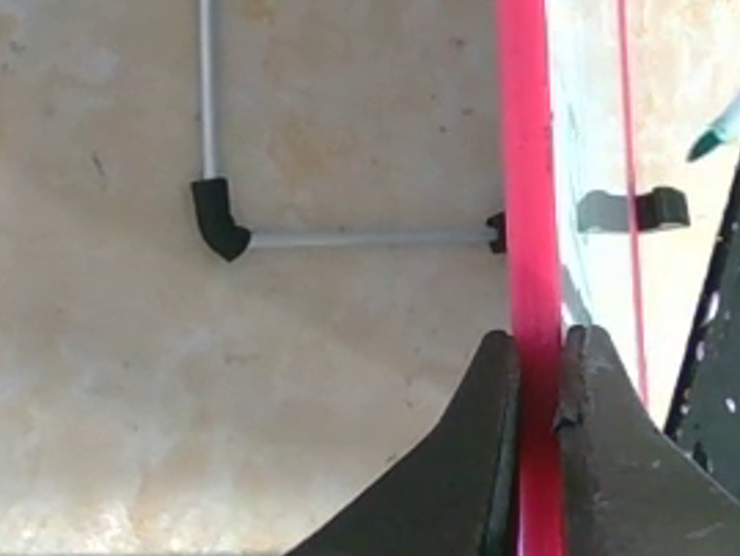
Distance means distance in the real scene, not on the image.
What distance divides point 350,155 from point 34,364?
0.380 feet

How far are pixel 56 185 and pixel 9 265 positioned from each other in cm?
2.6

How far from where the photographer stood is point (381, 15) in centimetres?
40.0

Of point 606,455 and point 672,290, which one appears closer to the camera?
point 606,455

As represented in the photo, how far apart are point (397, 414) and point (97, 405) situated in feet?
0.315

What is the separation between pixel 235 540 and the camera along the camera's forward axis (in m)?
0.371

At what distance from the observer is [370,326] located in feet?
1.292

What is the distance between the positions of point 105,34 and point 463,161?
0.125m

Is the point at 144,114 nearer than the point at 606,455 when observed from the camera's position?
No

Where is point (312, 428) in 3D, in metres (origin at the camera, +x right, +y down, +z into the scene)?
(-0.016, 0.047, 0.383)

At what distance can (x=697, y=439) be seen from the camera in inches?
17.96

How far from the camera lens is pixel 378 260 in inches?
15.59

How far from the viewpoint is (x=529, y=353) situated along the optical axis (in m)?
0.133

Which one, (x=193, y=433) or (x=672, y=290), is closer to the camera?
(x=193, y=433)

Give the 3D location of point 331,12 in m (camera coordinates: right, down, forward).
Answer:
(-0.011, -0.087, 0.391)

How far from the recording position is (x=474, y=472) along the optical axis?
97 mm

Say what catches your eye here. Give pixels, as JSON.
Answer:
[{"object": "thin wire bracket", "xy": [207, 12]}]

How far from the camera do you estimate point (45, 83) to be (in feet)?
1.151
